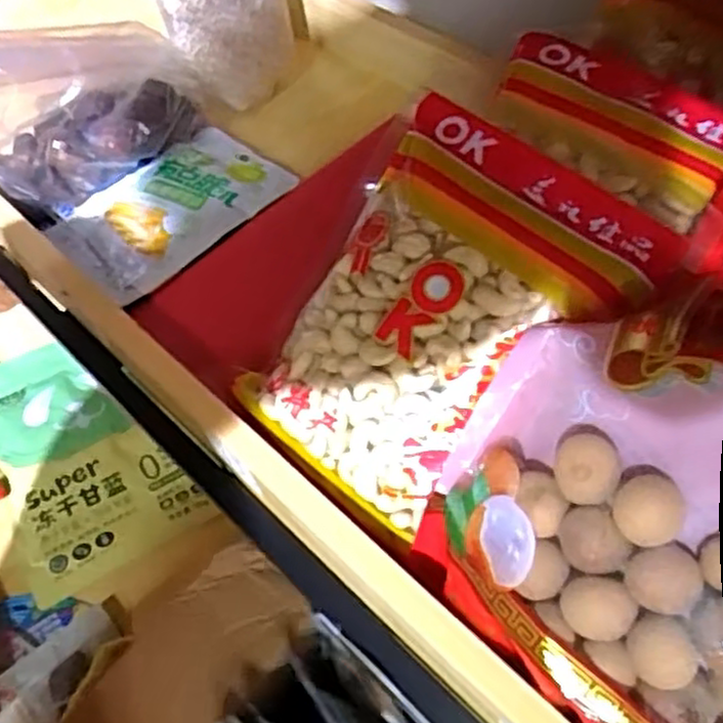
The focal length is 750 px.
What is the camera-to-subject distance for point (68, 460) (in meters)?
0.859

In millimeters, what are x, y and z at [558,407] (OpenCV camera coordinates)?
(86, 20, 329)

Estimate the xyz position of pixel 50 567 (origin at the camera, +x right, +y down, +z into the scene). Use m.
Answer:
(-0.326, 0.216, 0.790)

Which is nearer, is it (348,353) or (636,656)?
(636,656)

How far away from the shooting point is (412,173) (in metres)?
0.396

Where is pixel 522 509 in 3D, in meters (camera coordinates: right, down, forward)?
(0.066, 0.060, 0.306)

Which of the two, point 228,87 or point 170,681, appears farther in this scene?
point 228,87

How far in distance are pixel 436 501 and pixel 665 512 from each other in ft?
0.342

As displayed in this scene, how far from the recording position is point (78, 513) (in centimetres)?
82.4

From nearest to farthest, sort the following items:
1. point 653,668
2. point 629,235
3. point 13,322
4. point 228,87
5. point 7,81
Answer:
point 653,668, point 629,235, point 7,81, point 228,87, point 13,322

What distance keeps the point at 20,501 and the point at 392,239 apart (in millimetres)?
633

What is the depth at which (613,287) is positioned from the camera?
0.345m

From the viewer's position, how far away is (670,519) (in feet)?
0.910

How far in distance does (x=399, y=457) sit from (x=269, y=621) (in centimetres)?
21.6

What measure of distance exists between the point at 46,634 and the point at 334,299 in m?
0.548

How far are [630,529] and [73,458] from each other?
720mm

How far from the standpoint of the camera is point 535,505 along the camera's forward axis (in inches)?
11.99

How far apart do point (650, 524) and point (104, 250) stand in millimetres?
394

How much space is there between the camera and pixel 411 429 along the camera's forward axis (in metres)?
0.360

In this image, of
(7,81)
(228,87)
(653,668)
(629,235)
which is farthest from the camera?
(228,87)

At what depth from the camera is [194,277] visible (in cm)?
49.9

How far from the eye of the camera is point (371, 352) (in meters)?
0.371

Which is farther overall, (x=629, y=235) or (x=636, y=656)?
(x=629, y=235)
